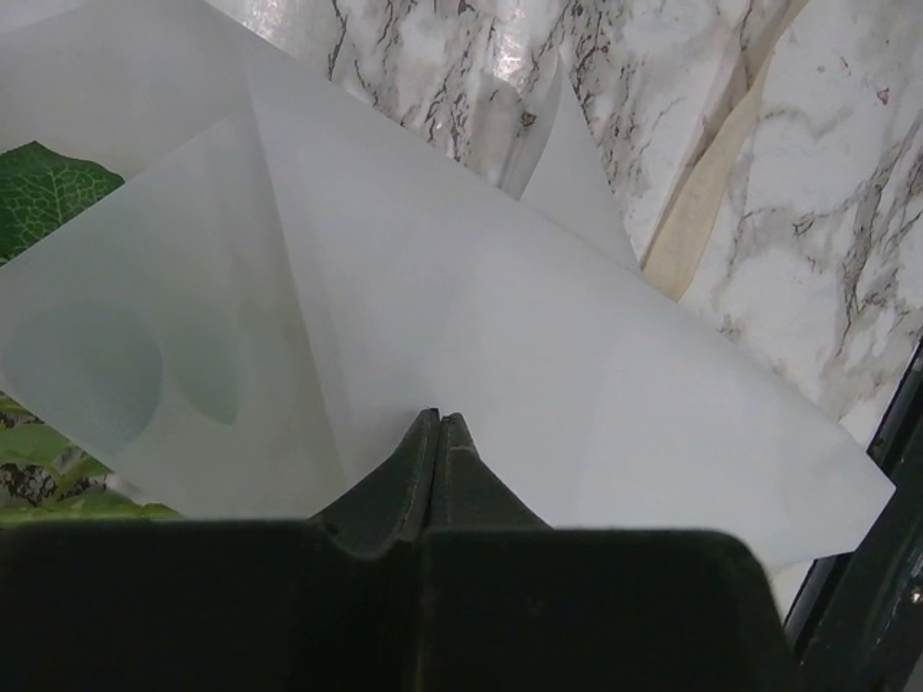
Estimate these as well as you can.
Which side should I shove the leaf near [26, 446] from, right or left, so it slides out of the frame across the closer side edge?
right

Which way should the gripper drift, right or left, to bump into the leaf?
left

